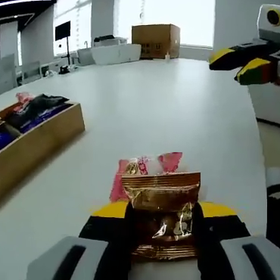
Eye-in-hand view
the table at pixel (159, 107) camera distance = 31.2 centimetres.
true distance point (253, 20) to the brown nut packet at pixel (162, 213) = 233.8 centimetres.
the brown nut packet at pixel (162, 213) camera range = 10.5 centimetres.
